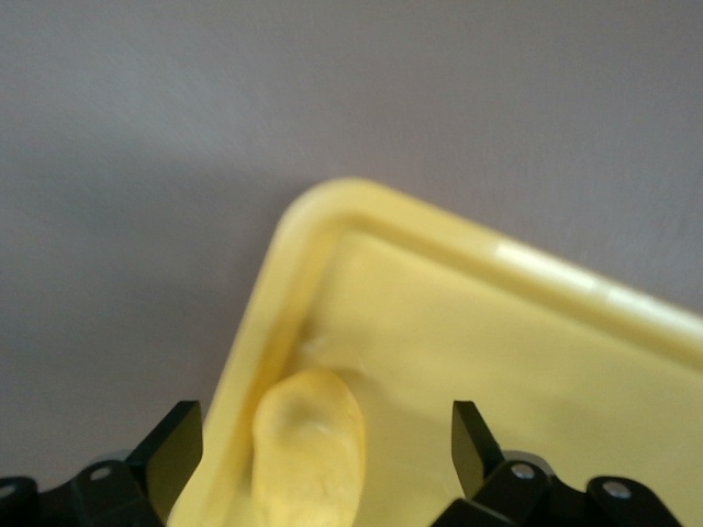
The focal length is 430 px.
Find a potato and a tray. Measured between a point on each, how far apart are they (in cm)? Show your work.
Potato: at (310, 450), depth: about 18.7 cm
Tray: at (527, 362), depth: about 22.0 cm
Gap in the image plane: about 11.4 cm
Depth gap = 22.0 - 18.7 = 3.3 cm
Total distance = sqrt(gap in the image plane^2 + depth gap^2) = sqrt(11.4^2 + 3.3^2) = 11.9 cm
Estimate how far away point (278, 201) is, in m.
0.228
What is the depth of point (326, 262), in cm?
22.4
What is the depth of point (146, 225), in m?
0.239
